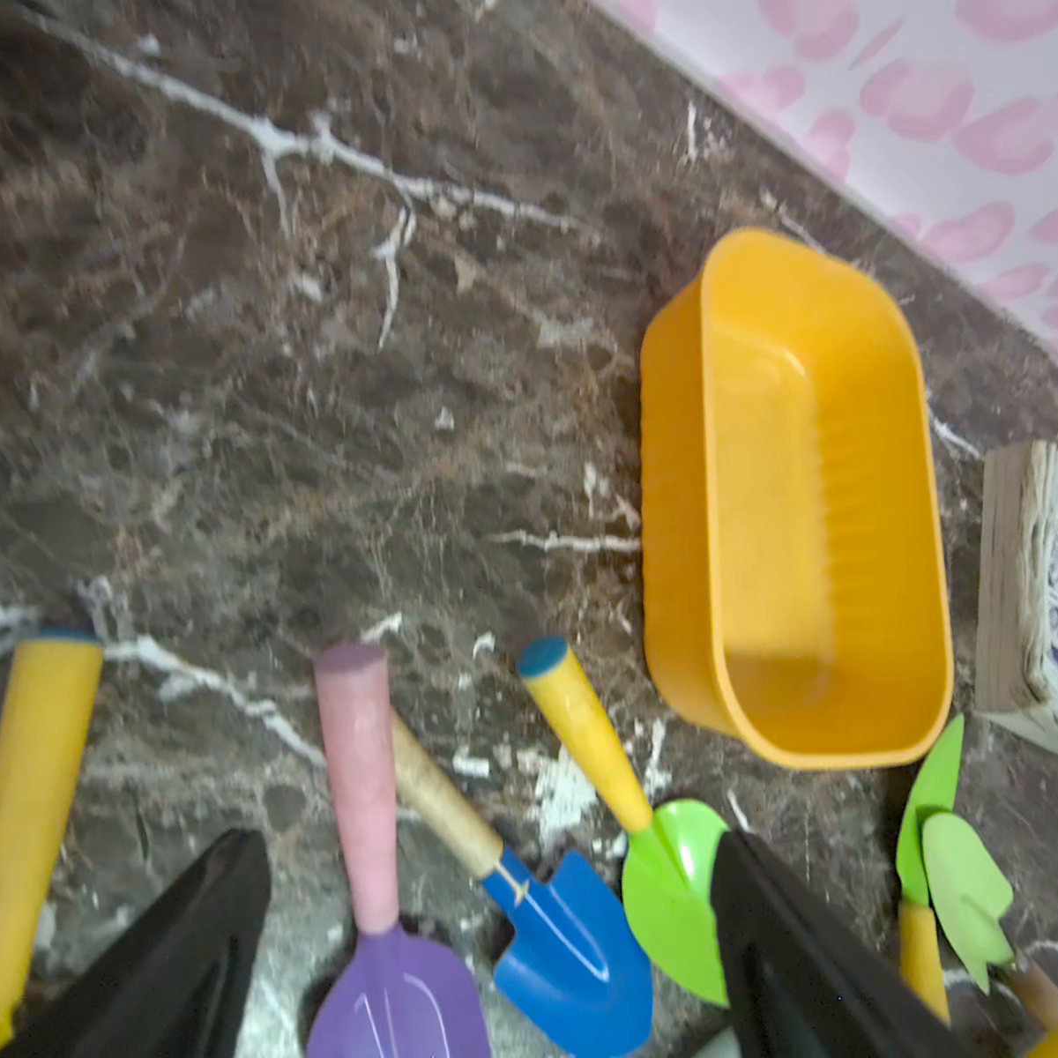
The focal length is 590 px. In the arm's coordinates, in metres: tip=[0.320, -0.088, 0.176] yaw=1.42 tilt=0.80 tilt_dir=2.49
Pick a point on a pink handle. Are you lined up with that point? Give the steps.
Pink handle: pixel (351, 670)
Spot straight below the gripper: (321, 750)
Gap right in the picture ≈ 0.007 m
Gap up in the picture ≈ 0.027 m
Picture right, in the arm's axes = (cos(yaw), sin(yaw)) = (cos(1.42), sin(1.42)) = (0.150, 0.989)
Picture up, in the arm's axes = (-sin(yaw), cos(yaw)) = (-0.989, 0.150)
Move = gap right * picture right + gap up * picture up = 0.007 * (0.150, 0.989) + 0.027 * (-0.989, 0.150) = (-0.026, 0.011) m
Goal = tip + move = (0.320, -0.088) + (-0.026, 0.011) = (0.294, -0.077) m
Length of the move = sqrt((-0.026)^2 + 0.011^2) = 0.028 m
Lined up (within 0.02 m)? 0.028 >= 0.02, so no
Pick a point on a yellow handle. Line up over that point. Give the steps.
Yellow handle: pixel (550, 670)
Spot straight below the gripper: (321, 750)
Gap right in the picture ≈ 0.089 m
Gap up in the picture ≈ 0.027 m
Picture right, in the arm's axes = (cos(yaw), sin(yaw)) = (cos(1.42), sin(1.42)) = (0.150, 0.989)
Picture up, in the arm's axes = (-sin(yaw), cos(yaw)) = (-0.989, 0.150)
Move = gap right * picture right + gap up * picture up = 0.089 * (0.150, 0.989) + 0.027 * (-0.989, 0.150) = (-0.013, 0.092) m
Goal = tip + move = (0.320, -0.088) + (-0.013, 0.092) = (0.307, 0.004) m
Length of the move = sqrt((-0.013)^2 + 0.092^2) = 0.093 m
Already lined up (within 0.02 m)? 0.093 >= 0.02, so no
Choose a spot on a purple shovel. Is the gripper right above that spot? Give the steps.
Purple shovel: pixel (404, 1008)
Spot straight below the gripper: (321, 750)
Gap right in the picture ≈ 0.040 m
Gap up in the picture ≈ -0.093 m
Picture right, in the arm's axes = (cos(yaw), sin(yaw)) = (cos(1.42), sin(1.42)) = (0.150, 0.989)
Picture up, in the arm's axes = (-sin(yaw), cos(yaw)) = (-0.989, 0.150)
Move = gap right * picture right + gap up * picture up = 0.040 * (0.150, 0.989) + (-0.093) * (-0.989, 0.150) = (0.098, 0.026) m
Goal = tip + move = (0.320, -0.088) + (0.098, 0.026) = (0.418, -0.062) m
Length of the move = sqrt(0.098^2 + 0.026^2) = 0.101 m
Lined up (within 0.02 m)? 0.101 >= 0.02, so no
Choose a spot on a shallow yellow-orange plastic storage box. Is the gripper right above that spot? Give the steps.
Shallow yellow-orange plastic storage box: pixel (792, 531)
Spot straight below the gripper: (321, 750)
Gap right in the picture ≈ 0.282 m
Gap up in the picture ≈ 0.103 m
Picture right, in the arm's axes = (cos(yaw), sin(yaw)) = (cos(1.42), sin(1.42)) = (0.150, 0.989)
Picture up, in the arm's axes = (-sin(yaw), cos(yaw)) = (-0.989, 0.150)
Move = gap right * picture right + gap up * picture up = 0.282 * (0.150, 0.989) + 0.103 * (-0.989, 0.150) = (-0.060, 0.294) m
Goal = tip + move = (0.320, -0.088) + (-0.060, 0.294) = (0.260, 0.206) m
Length of the move = sqrt((-0.060)^2 + 0.294^2) = 0.300 m
Lined up (within 0.02 m)? 0.300 >= 0.02, so no
